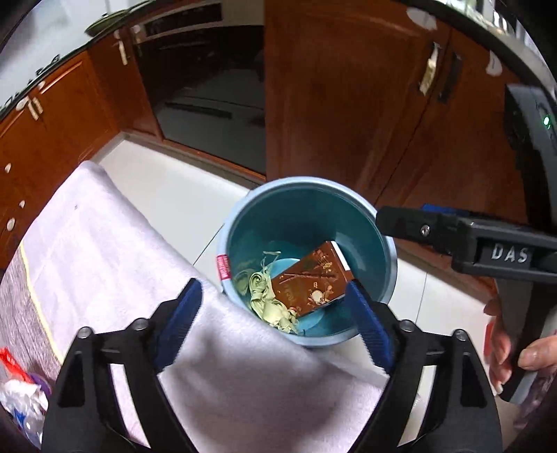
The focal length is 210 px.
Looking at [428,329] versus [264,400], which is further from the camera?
[428,329]

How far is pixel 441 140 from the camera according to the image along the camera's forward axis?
1.071 feet

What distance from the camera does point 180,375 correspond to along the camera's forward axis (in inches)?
5.35

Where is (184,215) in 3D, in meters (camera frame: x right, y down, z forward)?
(-0.353, -0.047, 0.813)

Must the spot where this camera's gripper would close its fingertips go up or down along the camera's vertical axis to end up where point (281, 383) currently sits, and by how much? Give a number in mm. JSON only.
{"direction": "down", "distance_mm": 88}

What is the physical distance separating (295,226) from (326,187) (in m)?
0.110

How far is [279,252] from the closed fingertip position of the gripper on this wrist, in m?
0.328

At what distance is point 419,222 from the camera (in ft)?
0.312

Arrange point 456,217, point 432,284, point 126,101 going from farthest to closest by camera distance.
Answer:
point 126,101 → point 432,284 → point 456,217

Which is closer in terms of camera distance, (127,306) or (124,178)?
(127,306)

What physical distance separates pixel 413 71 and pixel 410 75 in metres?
0.011

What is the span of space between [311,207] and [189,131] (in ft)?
2.209

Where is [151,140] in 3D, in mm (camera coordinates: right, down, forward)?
(-649, -465, 954)

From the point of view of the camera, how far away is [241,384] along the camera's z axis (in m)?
0.135

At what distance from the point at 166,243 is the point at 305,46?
447 mm

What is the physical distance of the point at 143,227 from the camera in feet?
0.711

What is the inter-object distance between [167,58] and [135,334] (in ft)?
2.576

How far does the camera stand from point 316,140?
52.6 centimetres

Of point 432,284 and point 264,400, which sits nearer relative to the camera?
point 264,400

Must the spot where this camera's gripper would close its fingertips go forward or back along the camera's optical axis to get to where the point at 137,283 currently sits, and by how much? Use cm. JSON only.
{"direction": "forward", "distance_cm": 4.6}

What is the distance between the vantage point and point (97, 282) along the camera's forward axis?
6.79 inches

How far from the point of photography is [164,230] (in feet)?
2.557

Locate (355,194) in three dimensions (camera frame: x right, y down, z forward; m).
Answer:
(0.124, -0.048, 0.302)

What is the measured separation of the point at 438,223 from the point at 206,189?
0.886m

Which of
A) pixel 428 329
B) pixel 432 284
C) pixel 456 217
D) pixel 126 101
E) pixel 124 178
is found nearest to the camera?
pixel 456 217

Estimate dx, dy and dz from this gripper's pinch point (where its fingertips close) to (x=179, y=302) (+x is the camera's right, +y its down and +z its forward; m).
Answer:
(-0.042, -0.001, -0.044)

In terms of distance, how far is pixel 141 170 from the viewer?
960mm
